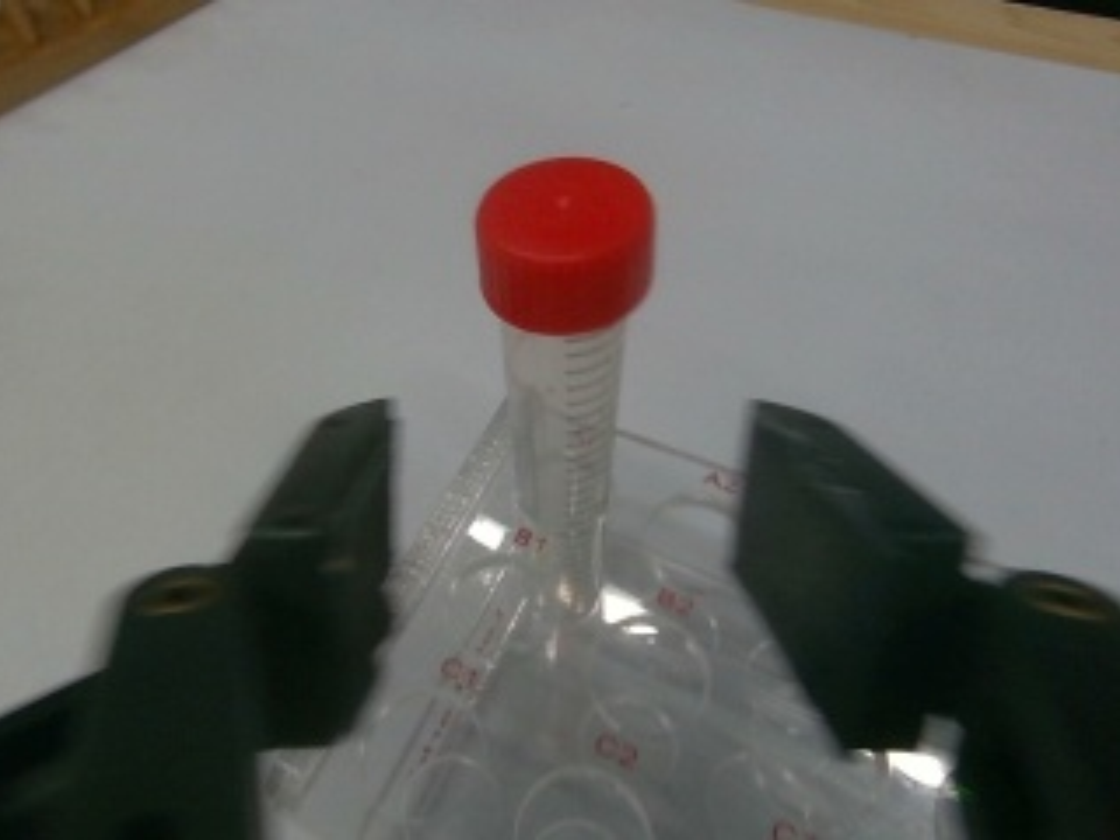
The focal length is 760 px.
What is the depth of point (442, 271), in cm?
26.9
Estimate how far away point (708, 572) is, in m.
0.194
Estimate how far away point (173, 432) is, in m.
0.232
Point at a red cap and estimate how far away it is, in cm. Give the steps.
Position in the image: (568, 208)
Endpoints: (477, 246), (652, 246)
Apparent size = 652 - 477 = 175 px
Actual size ~ 2.0 cm
Distance = focal length * actual size / apparent size = 760 * 2.0 / 175 = 8.7 cm
